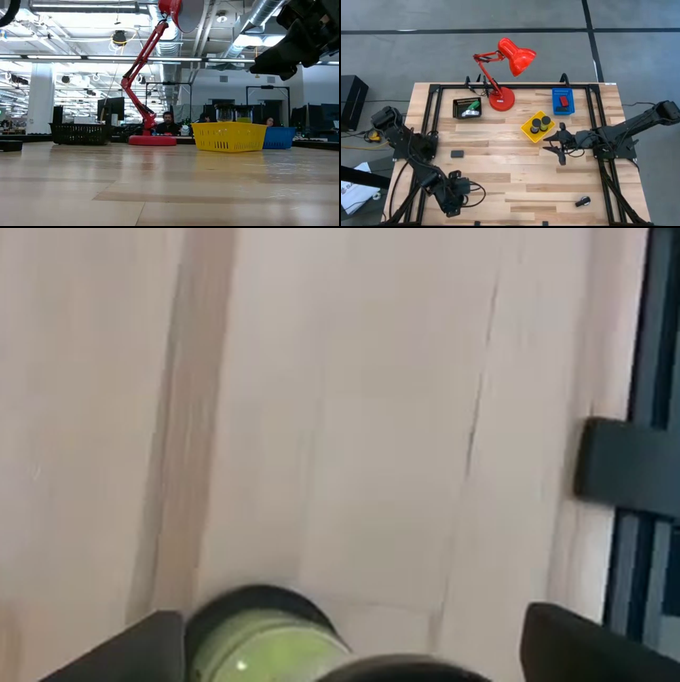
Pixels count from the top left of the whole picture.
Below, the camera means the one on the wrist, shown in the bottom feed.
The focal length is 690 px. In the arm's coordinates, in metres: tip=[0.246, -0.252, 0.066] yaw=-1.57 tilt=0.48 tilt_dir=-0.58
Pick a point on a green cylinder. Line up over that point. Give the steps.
Green cylinder: at (250, 670)
Where the gripper would land: (360, 634)
Error right in the image ≈ -0.009 m
Error up in the image ≈ -0.013 m
Image right, in the arm's axes = (cos(yaw), sin(yaw)) = (cos(-1.57), sin(-1.57)) = (0.001, -1.000)
Image up, in the arm's axes = (-sin(yaw), cos(yaw)) = (1.000, 0.001)
Move = error right × image right + error up × image up = -0.009 × (0.001, -1.000) + (-0.013) × (1.000, 0.001) = (-0.013, 0.009) m
Target = tip + move = (0.246, -0.252) + (-0.013, 0.009) = (0.233, -0.243) m
Distance to move = √((-0.013)² + 0.009²) = 0.016 m
Already lined up (within 0.02 m)? 0.016 < 0.02, so yes
